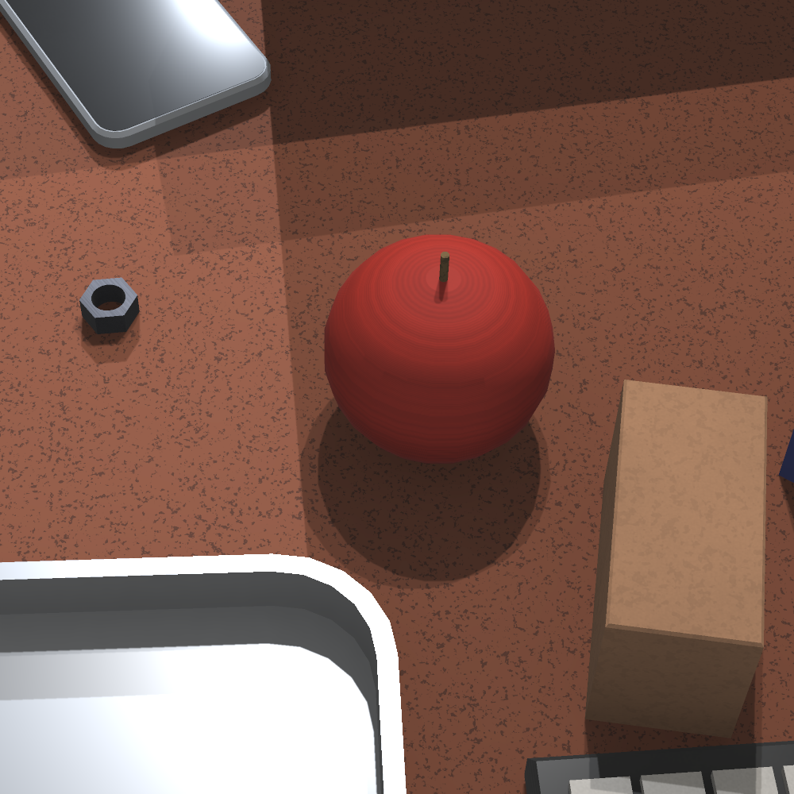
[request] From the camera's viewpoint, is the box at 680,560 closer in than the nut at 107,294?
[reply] Yes.
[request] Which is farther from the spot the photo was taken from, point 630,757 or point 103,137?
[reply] Point 103,137 is more distant.
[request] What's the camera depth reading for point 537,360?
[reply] I'd say 53.1 cm.
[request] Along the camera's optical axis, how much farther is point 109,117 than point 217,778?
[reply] I'd say 14.5 cm.
